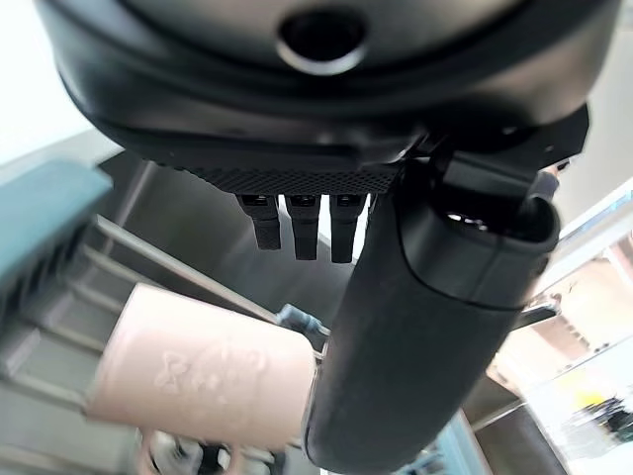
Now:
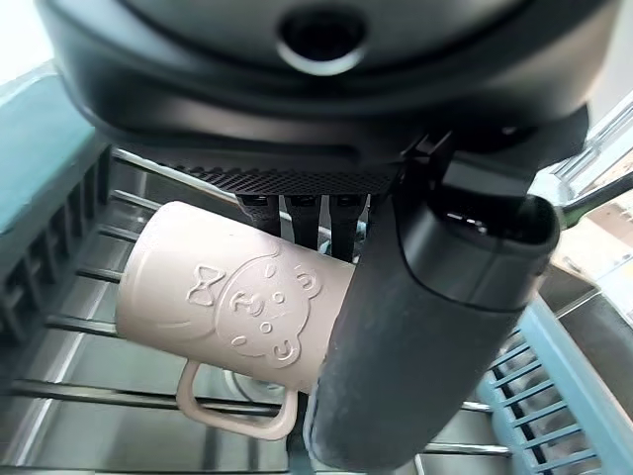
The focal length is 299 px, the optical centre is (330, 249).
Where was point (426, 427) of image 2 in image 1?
on the gripper
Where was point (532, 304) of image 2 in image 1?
hidden
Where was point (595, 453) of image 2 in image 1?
out of view
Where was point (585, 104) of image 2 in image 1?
on the gripper
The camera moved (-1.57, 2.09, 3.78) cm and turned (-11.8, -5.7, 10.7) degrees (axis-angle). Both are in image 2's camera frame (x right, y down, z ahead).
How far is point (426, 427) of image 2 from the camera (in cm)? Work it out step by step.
Same point in image 1: it moves with the camera, so can't triangulate
Depth ≈ 8.2 cm
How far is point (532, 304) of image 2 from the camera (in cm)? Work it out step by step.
Same point in image 1: hidden, so can't triangulate
Depth ≈ 27.0 cm
